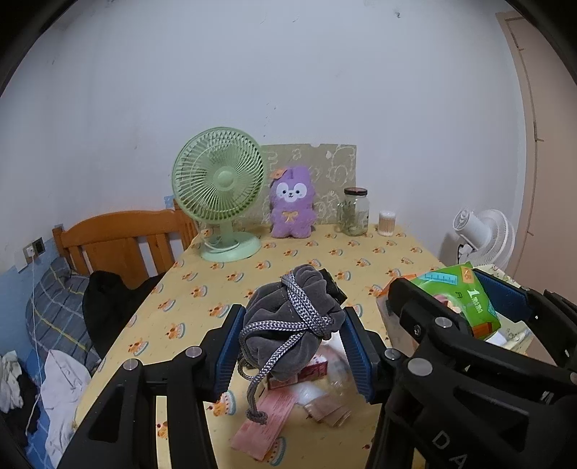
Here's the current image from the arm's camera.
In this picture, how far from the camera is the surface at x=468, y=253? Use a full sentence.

Relative to the camera, the surface at x=468, y=253 sits at a depth of 65.3 centimetres.

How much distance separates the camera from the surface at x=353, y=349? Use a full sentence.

Along the camera's viewing axis, the surface at x=353, y=349 is 8.5 centimetres out.

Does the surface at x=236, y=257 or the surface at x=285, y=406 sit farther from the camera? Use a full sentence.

Of the surface at x=236, y=257 and the surface at x=285, y=406, the more distant from the viewpoint is the surface at x=236, y=257.

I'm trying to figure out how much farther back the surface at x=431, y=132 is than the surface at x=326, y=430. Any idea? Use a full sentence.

The depth gap between the surface at x=326, y=430 and the farther surface at x=431, y=132 is 43.9 centimetres.

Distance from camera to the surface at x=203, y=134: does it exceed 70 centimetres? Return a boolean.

false

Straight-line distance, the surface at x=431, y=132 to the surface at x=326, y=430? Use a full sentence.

The distance of the surface at x=431, y=132 from the surface at x=326, y=430 is about 91.2 centimetres.

